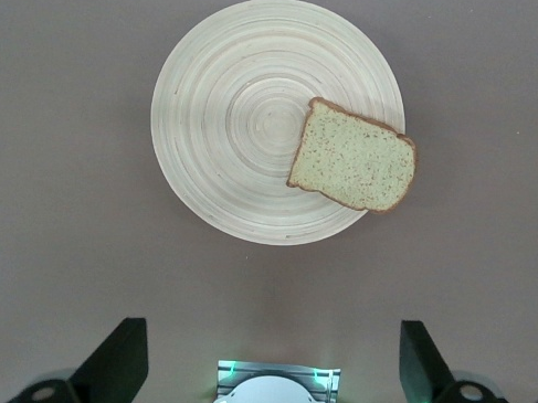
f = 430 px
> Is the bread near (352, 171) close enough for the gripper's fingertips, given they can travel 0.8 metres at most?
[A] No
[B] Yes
[B]
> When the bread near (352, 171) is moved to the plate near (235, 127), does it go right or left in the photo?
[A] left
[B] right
[A]
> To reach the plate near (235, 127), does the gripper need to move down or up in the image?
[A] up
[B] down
[A]
